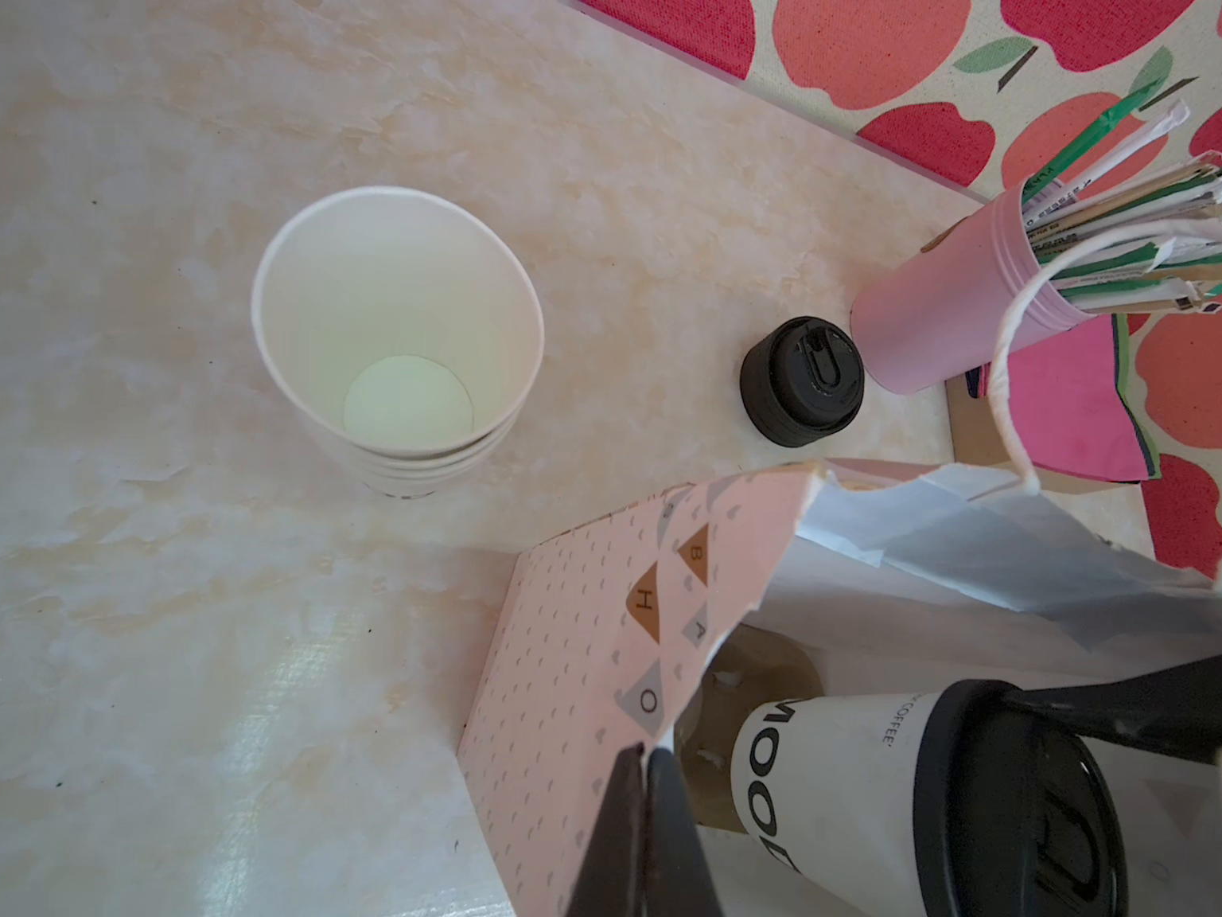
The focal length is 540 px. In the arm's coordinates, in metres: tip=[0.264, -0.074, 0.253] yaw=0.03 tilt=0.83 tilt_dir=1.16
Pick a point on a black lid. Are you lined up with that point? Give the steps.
Black lid: at (800, 372)
Going straight down, the gripper lands at: (569, 726)
Offset right in the picture ~ 0.213 m
Offset up in the picture ~ 0.189 m
Picture right, in the arm's axes = (cos(yaw), sin(yaw)) = (cos(0.03), sin(0.03)) = (1.000, 0.030)
Picture up, in the arm's axes = (-sin(yaw), cos(yaw)) = (-0.030, 1.000)
Move = offset right * picture right + offset up * picture up = 0.213 * (1.000, 0.030) + 0.189 * (-0.030, 1.000) = (0.207, 0.195) m
Goal = tip + move = (0.264, -0.074) + (0.207, 0.195) = (0.471, 0.121) m
Distance to move = sqrt(0.207**2 + 0.195**2) = 0.284 m
Lined up (within 0.02 m)? 0.284 >= 0.02, so no
